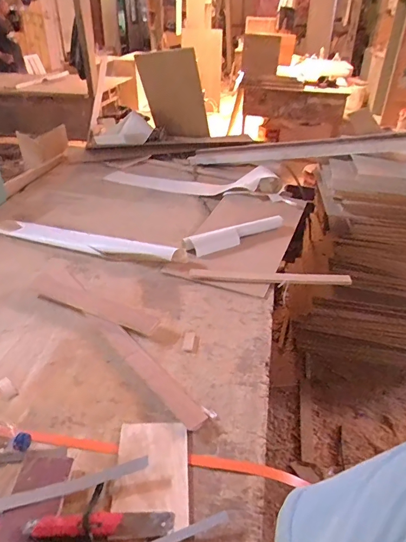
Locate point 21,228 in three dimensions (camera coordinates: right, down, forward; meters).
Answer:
(-0.683, -0.158, 1.481)

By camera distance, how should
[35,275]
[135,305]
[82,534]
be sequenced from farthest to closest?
1. [35,275]
2. [135,305]
3. [82,534]

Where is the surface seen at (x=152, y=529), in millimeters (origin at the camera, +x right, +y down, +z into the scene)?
(-83, 422, 641)

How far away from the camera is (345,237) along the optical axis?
1.853m

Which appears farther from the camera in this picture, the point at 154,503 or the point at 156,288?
the point at 156,288

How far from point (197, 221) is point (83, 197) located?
1.944 ft

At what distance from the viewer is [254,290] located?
121.1 cm

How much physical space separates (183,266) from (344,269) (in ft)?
3.339

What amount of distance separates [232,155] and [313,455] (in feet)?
5.143

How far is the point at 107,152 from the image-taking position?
2.408m

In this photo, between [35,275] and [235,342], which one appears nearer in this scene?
[235,342]

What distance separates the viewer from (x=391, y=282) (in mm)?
1942

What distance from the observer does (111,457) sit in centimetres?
74.1

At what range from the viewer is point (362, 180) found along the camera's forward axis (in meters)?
1.686

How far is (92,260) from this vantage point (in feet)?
4.354

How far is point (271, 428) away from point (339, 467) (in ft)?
1.008

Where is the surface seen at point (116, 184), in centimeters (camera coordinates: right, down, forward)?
(-45.1, -44.8, 203.7)

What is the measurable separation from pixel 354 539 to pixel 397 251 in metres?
1.825

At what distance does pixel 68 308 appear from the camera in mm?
1112

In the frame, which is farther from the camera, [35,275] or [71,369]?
[35,275]

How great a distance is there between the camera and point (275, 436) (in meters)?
1.714

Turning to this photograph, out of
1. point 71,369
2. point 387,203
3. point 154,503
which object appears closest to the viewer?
point 154,503

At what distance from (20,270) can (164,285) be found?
1.578 ft
